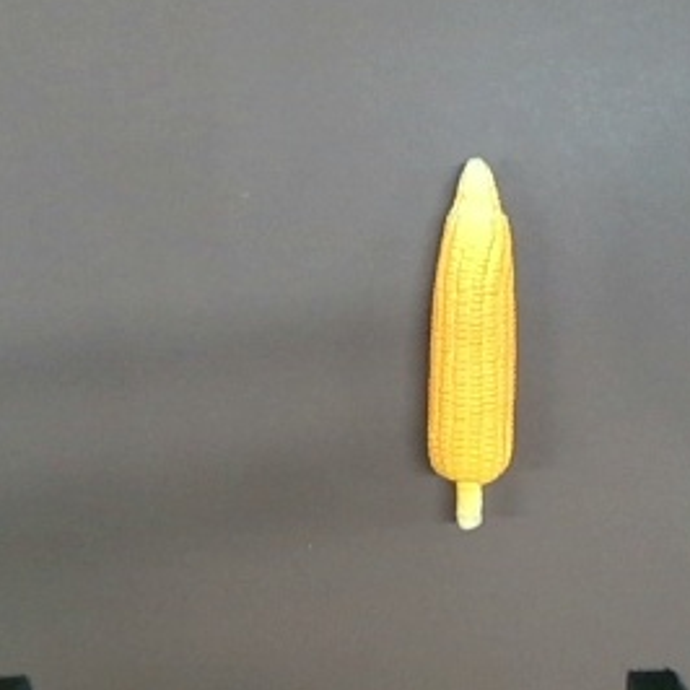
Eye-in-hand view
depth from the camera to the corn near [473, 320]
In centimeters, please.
54.7 centimeters
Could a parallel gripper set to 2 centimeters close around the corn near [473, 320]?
no
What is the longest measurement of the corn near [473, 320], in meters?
0.212 meters
